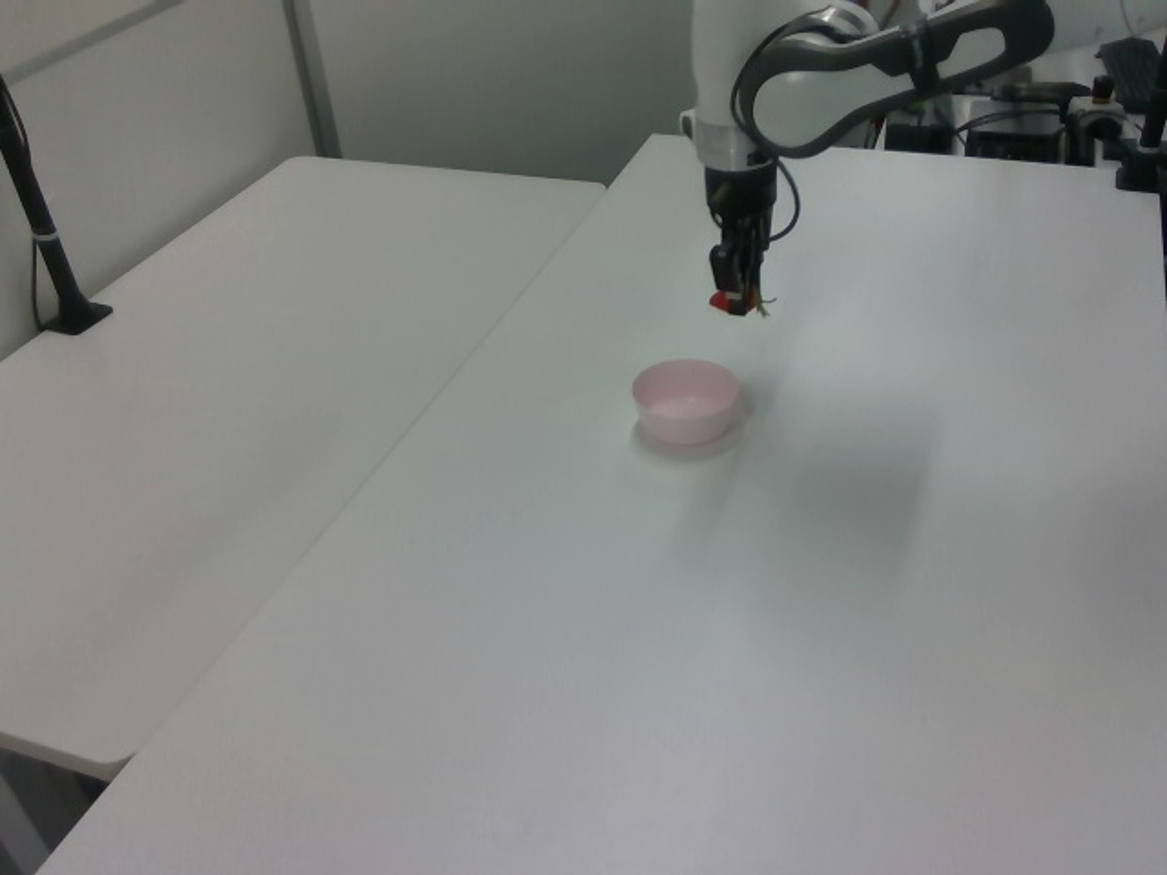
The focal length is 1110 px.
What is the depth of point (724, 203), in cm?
114.5
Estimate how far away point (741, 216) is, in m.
1.147
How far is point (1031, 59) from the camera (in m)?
0.891
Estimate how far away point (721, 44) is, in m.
1.035
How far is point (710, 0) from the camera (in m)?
1.022
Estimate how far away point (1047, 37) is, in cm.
87.8
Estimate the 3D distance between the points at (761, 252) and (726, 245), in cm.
9.2
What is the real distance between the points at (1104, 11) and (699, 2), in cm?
34.9
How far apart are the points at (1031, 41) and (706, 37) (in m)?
0.294
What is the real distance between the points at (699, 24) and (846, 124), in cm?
18.7
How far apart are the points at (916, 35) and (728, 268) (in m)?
0.323
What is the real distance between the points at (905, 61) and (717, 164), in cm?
24.5
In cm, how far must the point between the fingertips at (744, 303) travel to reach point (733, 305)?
3.8
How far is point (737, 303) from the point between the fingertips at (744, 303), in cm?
4.0
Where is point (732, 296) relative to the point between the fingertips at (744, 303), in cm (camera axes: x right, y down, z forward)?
-2.0, -0.3, -3.9
